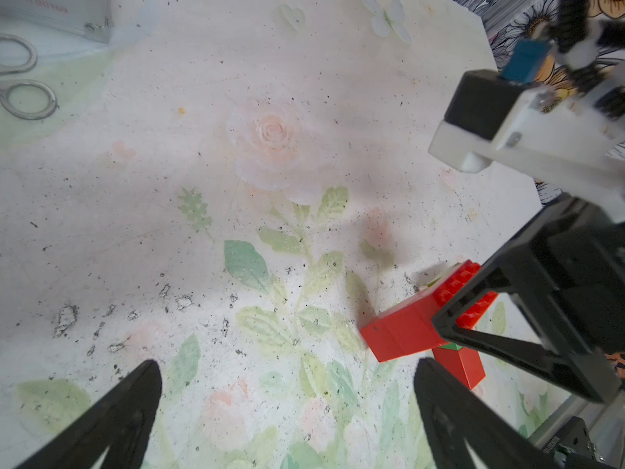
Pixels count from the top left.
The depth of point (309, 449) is 0.221 meters.
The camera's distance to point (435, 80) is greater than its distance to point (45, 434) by 0.309 meters.
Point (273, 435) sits 0.208 meters from the camera.
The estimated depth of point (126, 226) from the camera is 0.182 meters.
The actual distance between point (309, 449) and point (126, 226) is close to 0.219 meters.
